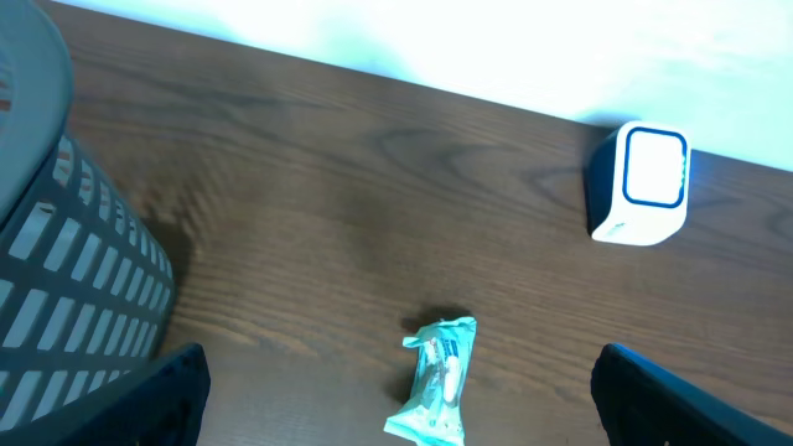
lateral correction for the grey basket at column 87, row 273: Left.
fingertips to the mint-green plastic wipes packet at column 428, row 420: 0.288 m.
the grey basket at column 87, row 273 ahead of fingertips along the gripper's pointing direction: 0.119 m.
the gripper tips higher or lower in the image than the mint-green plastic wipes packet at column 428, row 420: Higher.
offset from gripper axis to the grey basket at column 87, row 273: Left 0.176 m / down 0.053 m.
